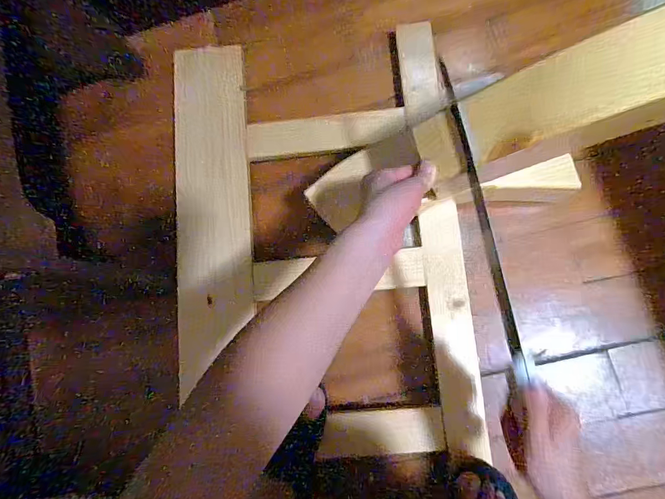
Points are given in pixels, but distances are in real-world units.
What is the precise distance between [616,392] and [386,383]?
31.2 centimetres

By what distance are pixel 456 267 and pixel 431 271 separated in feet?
0.117

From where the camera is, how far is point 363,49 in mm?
638

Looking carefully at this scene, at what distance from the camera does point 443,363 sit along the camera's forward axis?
519 mm

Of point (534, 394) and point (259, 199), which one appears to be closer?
point (534, 394)

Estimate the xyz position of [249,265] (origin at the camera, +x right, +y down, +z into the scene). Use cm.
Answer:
(-12.8, 2.5, 55.8)

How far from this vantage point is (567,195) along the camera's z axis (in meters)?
0.531

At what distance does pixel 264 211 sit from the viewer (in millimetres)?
574

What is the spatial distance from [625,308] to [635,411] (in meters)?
0.138

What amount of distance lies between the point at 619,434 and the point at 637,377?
0.081 m

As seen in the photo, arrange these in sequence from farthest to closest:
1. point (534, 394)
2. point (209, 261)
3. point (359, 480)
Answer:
1. point (209, 261)
2. point (359, 480)
3. point (534, 394)

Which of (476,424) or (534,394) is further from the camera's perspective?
(476,424)

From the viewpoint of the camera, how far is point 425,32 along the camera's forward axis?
0.587 metres

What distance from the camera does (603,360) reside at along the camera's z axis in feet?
1.659

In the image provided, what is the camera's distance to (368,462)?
0.490 metres

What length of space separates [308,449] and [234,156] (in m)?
0.440

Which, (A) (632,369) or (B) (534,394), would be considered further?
(A) (632,369)

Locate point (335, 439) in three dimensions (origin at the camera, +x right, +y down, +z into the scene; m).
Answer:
(0.004, 0.257, 0.493)

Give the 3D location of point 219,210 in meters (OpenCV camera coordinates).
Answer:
(-0.175, -0.060, 0.566)

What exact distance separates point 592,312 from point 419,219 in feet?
0.901

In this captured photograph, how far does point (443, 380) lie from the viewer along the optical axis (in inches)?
20.30

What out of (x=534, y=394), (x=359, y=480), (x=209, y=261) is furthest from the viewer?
(x=209, y=261)

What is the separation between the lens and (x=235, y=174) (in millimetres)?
574
